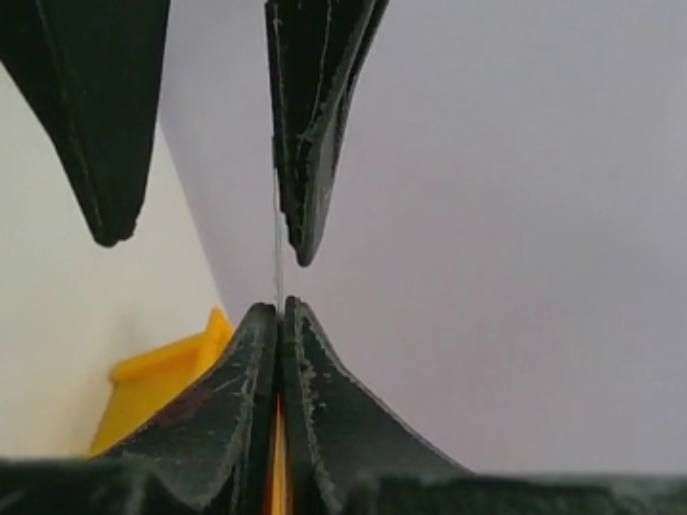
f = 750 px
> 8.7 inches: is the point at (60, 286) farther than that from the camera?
Yes.
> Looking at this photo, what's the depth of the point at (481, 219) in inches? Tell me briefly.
Around 28.0 inches.
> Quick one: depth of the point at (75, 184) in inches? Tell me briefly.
About 6.3 inches.
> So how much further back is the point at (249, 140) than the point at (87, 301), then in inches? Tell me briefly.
9.8 inches farther.
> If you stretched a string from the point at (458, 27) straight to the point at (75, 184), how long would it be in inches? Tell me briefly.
That's roughly 24.0 inches.
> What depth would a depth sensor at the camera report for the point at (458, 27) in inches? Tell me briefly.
Maybe 28.0 inches.
